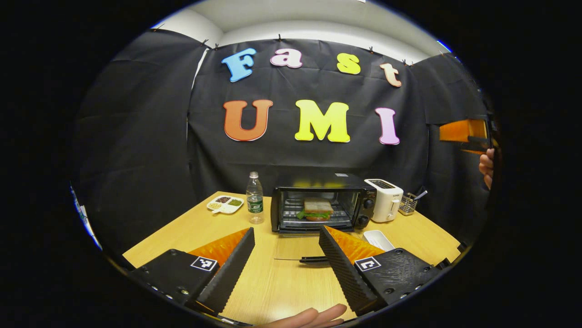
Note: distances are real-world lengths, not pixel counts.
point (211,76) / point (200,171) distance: 751 millimeters
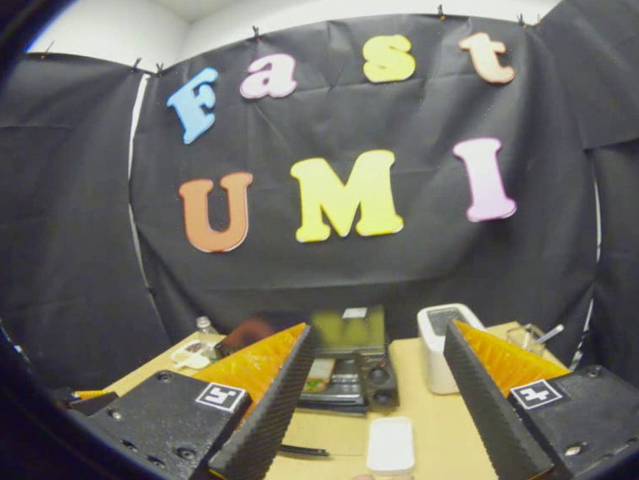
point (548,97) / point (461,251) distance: 766 millimeters
